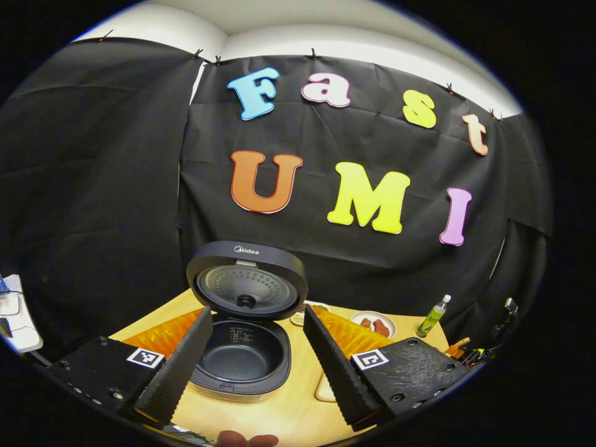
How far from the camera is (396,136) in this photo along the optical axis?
0.723 m

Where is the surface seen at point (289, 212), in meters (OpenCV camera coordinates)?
(-0.034, -0.054, 0.822)

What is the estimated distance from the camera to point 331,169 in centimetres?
78.6

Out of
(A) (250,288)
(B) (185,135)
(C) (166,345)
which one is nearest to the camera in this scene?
(C) (166,345)

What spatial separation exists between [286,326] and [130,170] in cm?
89.0

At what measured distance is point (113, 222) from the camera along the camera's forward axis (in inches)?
20.80

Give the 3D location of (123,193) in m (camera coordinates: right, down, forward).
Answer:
(-0.679, -0.143, 0.552)

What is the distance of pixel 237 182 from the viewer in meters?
0.819

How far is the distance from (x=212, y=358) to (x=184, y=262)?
73.2cm

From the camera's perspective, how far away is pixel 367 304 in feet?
2.696

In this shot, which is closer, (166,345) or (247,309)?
(166,345)

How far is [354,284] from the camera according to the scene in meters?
0.819

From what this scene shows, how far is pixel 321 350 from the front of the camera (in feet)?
0.330

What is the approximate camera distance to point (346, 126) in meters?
0.744

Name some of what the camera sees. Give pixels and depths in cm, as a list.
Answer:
- rice cooker (244, 360): 35.6 cm

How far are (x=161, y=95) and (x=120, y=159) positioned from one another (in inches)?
15.27

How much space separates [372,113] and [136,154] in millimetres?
1030
